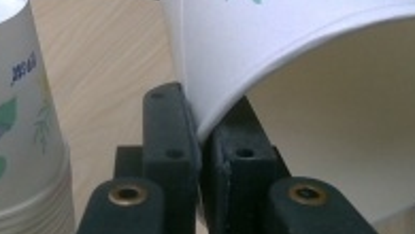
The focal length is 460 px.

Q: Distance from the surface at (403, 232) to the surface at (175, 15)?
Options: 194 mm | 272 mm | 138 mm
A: 272 mm
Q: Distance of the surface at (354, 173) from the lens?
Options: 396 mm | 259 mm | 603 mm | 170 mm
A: 170 mm
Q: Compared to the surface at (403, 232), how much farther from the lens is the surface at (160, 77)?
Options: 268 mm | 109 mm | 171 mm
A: 109 mm
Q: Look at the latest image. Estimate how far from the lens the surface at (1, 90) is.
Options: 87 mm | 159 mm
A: 159 mm
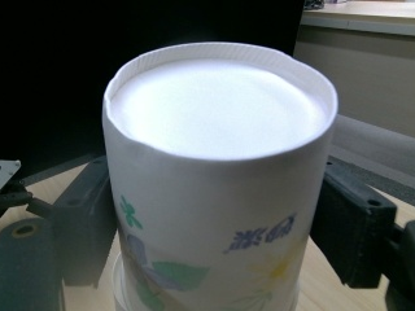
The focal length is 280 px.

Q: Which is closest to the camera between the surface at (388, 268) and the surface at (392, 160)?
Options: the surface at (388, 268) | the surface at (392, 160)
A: the surface at (388, 268)
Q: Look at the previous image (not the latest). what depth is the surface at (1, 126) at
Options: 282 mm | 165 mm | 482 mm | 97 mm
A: 165 mm
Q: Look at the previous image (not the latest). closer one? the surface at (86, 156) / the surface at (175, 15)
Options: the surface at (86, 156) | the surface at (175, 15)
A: the surface at (175, 15)
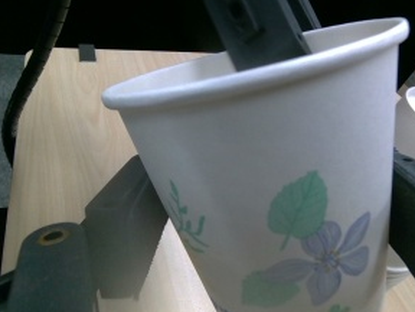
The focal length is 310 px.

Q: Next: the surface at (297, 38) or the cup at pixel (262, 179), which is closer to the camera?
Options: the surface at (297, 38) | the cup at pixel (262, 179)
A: the cup at pixel (262, 179)
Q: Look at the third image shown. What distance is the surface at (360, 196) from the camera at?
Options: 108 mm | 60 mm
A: 60 mm
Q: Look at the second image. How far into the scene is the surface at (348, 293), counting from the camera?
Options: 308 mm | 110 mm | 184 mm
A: 308 mm
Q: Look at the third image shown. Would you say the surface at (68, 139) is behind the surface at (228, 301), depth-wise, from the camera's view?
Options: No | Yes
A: Yes
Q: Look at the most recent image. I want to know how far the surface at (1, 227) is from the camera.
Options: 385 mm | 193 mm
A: 385 mm
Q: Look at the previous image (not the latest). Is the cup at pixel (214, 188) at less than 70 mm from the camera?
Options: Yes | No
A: Yes
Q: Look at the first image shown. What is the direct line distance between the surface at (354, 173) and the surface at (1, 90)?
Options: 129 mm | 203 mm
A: 129 mm
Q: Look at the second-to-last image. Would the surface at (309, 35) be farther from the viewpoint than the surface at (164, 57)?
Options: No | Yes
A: Yes
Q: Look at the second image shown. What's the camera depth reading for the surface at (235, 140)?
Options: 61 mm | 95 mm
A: 61 mm
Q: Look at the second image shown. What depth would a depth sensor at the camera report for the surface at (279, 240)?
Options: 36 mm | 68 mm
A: 68 mm
